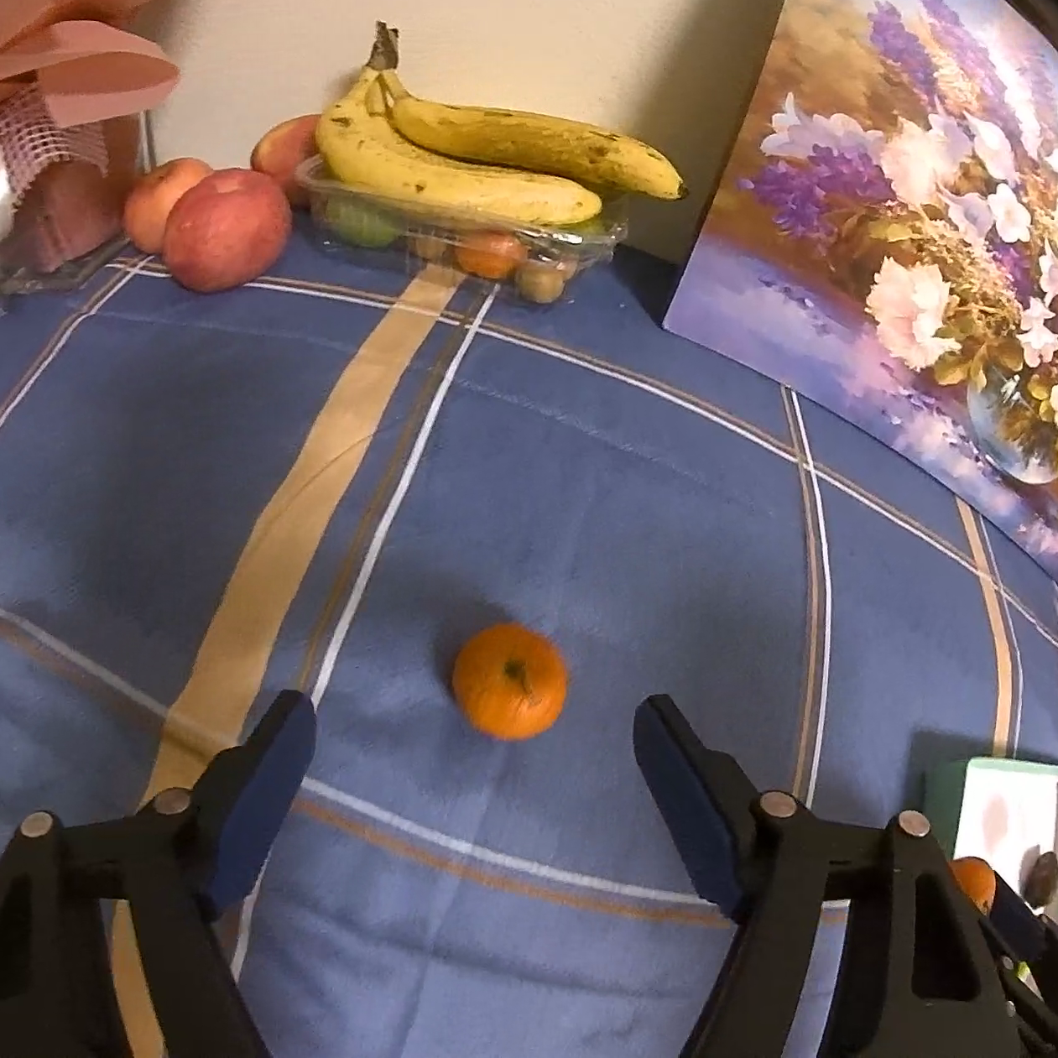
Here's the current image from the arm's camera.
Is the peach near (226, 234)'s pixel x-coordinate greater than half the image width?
no
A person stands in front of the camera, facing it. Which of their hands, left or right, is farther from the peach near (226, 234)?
left
